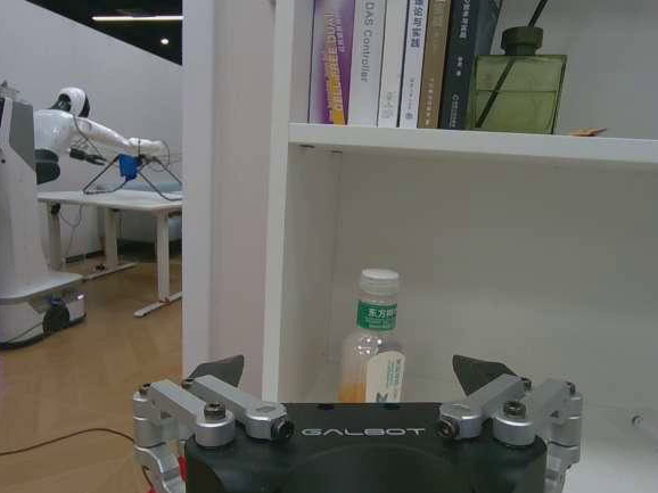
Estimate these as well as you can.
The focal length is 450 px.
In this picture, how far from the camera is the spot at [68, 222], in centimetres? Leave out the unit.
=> 381.5
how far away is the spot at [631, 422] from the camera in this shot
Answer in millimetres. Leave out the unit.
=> 577
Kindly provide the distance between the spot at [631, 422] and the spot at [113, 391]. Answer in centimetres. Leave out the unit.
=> 201.2
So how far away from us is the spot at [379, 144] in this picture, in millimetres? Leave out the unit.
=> 416
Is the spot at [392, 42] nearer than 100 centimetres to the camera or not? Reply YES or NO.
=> YES
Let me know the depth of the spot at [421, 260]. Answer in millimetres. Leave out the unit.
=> 653
